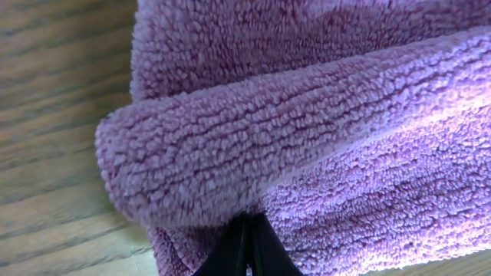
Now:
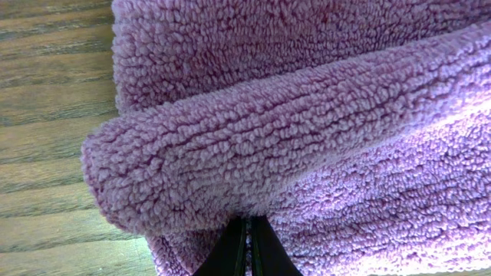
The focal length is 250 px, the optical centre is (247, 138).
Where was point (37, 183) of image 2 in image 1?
[45, 248]
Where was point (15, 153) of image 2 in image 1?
[22, 225]
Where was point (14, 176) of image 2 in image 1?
[23, 245]
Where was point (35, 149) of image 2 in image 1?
[39, 218]
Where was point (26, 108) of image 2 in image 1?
[26, 184]
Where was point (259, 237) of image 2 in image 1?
on the gripper
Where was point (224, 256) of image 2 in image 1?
on the gripper
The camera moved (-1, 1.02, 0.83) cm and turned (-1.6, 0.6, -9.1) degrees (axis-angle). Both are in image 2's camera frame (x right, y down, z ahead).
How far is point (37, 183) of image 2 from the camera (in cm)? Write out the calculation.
Match in image 1: (45, 248)
Lens distortion: small
Corrected for the turn = (45, 248) rotated by (1.6, -0.6, 9.1) degrees = (28, 207)
Shift in y = 207 - 183 = 24 px
Pixels from centre = 207 - 138 = 69 px
Depth = (focal length * move down - pixels from centre * move ahead) / shift = (250 * 1.02 - 69 * 0.83) / 24 = (255 - 57.27) / 24 = 197.73 / 24 = 8.2 cm
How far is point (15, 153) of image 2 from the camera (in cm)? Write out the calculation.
Match in image 1: (22, 225)
Lens distortion: small
Corrected for the turn = (22, 225) rotated by (1.6, -0.6, 9.1) degrees = (8, 181)
Shift in y = 181 - 153 = 28 px
Pixels from centre = 181 - 138 = 43 px
Depth = (focal length * move down - pixels from centre * move ahead) / shift = (250 * 1.02 - 43 * 0.83) / 28 = (255 - 35.69) / 28 = 219.31 / 28 = 7.8 cm
